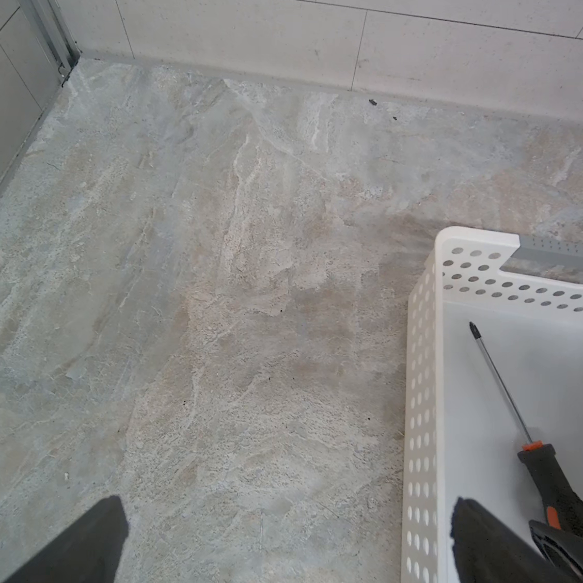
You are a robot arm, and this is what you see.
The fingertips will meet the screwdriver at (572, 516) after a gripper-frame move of 199 millimetres to the right, 136 millimetres down and 92 millimetres forward.
